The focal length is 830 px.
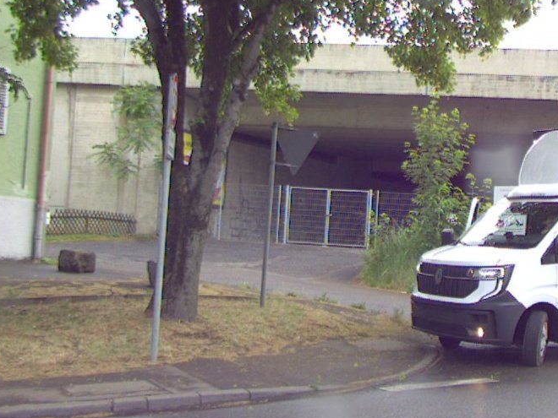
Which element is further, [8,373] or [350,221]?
[350,221]

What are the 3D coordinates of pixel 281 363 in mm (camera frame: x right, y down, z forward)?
(32, 1672, 9326)

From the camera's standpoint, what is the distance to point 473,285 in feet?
33.8

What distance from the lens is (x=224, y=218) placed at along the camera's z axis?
36.4 meters

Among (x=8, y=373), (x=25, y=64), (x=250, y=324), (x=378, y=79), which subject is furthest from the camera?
(x=378, y=79)

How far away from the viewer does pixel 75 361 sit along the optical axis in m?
9.20

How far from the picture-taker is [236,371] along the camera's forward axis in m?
8.72

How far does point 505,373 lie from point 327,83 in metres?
22.5

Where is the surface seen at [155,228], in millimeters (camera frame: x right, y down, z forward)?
(-1397, 219, 9748)

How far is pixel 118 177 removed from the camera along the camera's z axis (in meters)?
33.0

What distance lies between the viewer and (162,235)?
37.6ft

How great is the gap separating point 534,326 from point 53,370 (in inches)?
225

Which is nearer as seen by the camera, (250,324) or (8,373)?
(8,373)

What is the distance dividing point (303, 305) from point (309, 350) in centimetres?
297

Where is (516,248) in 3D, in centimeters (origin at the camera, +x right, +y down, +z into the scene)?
(301, 48, 1031)

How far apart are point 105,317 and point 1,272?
4.15 metres

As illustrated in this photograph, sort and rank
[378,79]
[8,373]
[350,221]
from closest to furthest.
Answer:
1. [8,373]
2. [378,79]
3. [350,221]

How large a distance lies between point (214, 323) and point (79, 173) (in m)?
23.5

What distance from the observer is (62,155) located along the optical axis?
33485 mm

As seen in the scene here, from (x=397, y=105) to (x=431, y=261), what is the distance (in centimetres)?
2260

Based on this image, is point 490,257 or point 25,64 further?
point 25,64

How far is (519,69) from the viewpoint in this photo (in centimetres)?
2938

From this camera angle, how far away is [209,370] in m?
8.85
